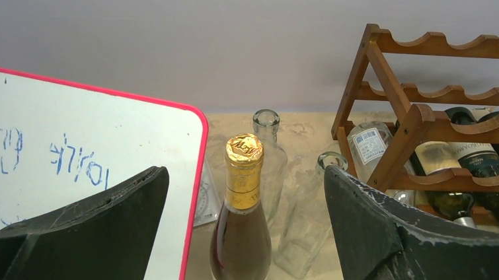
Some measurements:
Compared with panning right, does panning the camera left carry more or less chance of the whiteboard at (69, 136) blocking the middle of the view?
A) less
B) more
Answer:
B) more
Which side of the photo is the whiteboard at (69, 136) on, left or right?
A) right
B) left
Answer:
B) left
